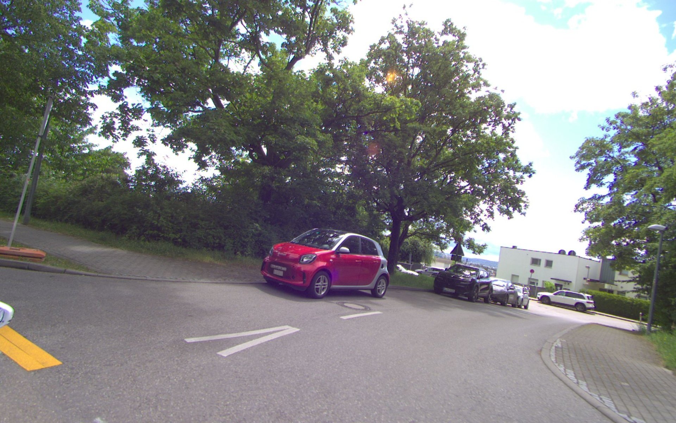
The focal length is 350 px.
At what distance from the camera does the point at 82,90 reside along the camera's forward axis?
9816mm

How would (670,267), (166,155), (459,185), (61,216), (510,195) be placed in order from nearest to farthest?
(166,155), (61,216), (670,267), (510,195), (459,185)

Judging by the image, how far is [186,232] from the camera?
35.3 ft

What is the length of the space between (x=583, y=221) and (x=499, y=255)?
30153mm

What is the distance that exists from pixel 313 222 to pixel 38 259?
40.6 ft

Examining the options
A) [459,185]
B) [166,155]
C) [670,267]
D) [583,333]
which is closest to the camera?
[583,333]

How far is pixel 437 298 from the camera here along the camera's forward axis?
1283cm

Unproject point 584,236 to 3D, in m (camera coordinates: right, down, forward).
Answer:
(16.32, 0.98, 23.10)

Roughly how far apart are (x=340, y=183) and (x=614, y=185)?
616 inches

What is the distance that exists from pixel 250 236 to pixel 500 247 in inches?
1881

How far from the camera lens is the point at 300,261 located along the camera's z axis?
7373mm

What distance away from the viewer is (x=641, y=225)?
17.1 m

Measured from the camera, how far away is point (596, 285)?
42470 millimetres

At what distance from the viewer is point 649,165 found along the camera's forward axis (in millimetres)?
20782

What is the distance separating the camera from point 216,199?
14070 millimetres

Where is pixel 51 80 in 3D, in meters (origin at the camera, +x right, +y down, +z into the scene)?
(-7.48, -3.49, 9.01)

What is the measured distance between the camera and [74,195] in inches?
470

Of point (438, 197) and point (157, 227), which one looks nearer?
point (157, 227)

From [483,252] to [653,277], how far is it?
41.7ft

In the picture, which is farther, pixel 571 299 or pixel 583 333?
pixel 571 299

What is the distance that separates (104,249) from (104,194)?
4.39m

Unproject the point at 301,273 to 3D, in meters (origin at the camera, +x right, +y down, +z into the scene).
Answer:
(-0.80, 1.05, 7.28)

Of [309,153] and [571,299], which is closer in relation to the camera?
[309,153]
